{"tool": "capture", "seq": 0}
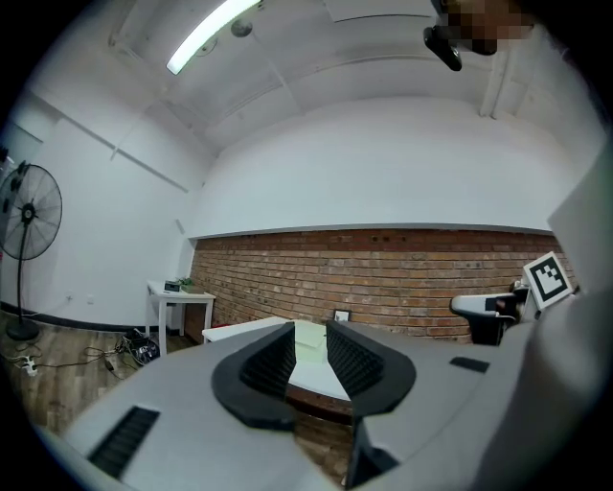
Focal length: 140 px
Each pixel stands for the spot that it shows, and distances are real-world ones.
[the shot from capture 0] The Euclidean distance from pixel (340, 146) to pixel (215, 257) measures 1.79 m.
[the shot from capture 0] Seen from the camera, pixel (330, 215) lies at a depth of 0.96 m.
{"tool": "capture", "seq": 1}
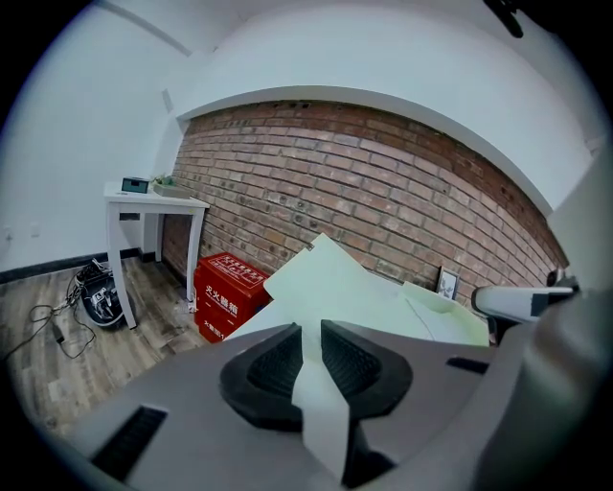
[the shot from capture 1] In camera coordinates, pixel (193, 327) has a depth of 0.73 m.
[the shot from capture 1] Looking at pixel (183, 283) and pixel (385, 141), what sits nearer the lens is pixel (385, 141).
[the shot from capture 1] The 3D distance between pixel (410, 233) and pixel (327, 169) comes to 0.44 m.
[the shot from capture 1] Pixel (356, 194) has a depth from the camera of 0.56 m.
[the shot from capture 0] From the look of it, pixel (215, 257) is 1.56 m from the camera.
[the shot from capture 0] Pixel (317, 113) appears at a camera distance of 1.38 m.
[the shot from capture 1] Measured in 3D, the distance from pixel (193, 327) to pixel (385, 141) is 1.49 m.
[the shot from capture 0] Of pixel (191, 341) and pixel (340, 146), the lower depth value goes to pixel (340, 146).
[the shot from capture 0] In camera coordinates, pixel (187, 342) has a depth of 1.34 m.
